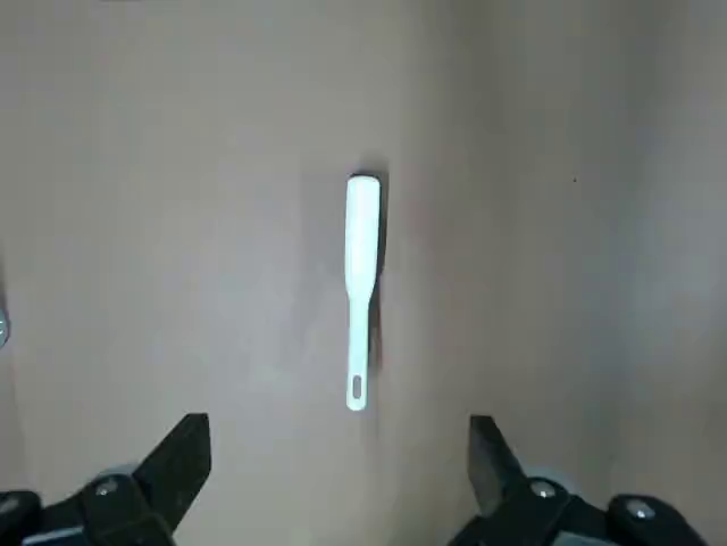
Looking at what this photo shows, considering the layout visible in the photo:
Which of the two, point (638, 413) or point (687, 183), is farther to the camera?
point (638, 413)

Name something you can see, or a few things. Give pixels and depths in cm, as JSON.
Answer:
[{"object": "brush", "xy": [360, 287], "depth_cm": 53.8}]

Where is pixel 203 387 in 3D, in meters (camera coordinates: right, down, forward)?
(-0.225, 0.150, 0.611)

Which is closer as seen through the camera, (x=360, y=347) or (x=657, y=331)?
(x=360, y=347)

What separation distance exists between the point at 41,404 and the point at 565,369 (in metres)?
0.73

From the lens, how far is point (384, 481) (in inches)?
24.88

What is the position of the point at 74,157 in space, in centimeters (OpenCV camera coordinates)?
(-37.4, -15.6, 56.1)

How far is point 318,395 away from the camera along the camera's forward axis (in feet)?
2.01

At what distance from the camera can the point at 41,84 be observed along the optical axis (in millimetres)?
547

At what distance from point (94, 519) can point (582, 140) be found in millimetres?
612

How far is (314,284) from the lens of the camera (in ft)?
1.92

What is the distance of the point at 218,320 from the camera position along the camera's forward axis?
596 mm

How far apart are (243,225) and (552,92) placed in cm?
42.5

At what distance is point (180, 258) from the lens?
58.2 centimetres

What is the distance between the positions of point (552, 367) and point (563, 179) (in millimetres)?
253

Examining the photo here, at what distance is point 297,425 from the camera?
0.62 m

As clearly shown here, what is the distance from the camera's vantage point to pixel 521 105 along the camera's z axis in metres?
0.55

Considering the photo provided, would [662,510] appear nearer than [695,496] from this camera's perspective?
Yes
